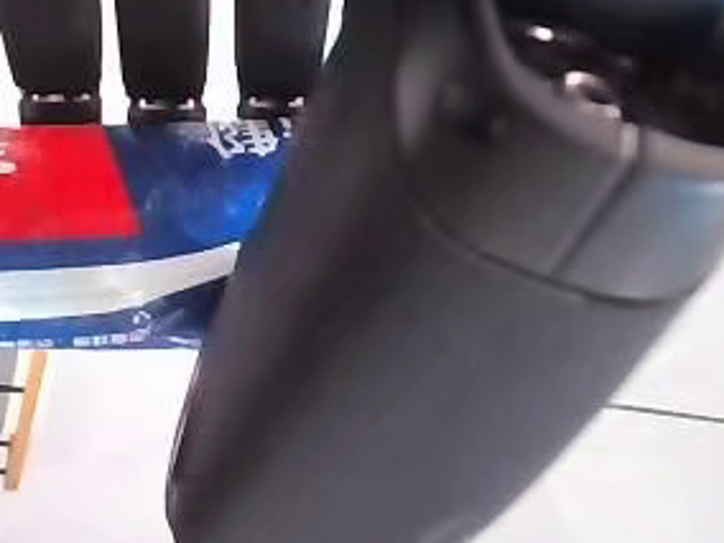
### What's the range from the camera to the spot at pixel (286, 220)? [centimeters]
7.0

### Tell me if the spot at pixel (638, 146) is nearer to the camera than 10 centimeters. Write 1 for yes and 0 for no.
1

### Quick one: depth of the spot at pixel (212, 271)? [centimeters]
10.8

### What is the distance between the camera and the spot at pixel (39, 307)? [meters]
0.102

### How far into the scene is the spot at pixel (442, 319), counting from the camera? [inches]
2.5

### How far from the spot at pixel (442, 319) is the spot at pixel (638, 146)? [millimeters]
19

